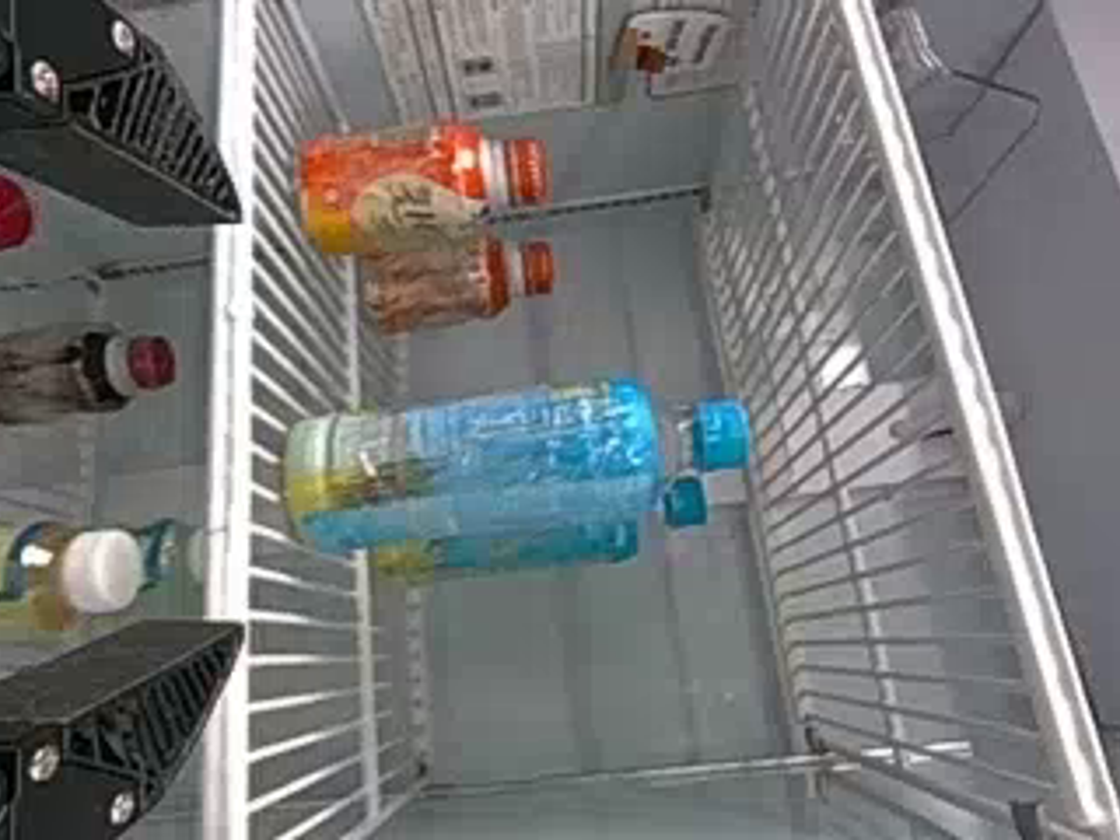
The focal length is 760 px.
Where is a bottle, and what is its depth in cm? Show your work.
Position in the image: (57, 372)
Opposite edges: (64, 327), (77, 410)
Size in the image = sqrt((77 - 64)**2 + (410 - 327)**2) = 84 px
Actual size ~ 5.8 cm
Depth = focal length * actual size / size in the image = 760 * 5.8 / 84 = 52.5 cm
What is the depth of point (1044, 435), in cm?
54.4
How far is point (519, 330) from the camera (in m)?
0.68
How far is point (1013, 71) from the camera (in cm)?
53.2
